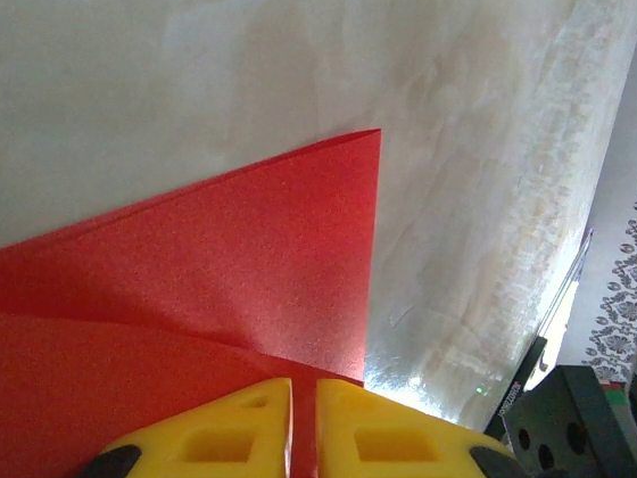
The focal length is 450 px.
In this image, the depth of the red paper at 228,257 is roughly 0.073 m.
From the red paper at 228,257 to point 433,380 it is 0.151 m.
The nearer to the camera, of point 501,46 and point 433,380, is point 501,46.
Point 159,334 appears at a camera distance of 0.065 m.
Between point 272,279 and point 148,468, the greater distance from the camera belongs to point 272,279.
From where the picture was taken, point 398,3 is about 0.093 m away.
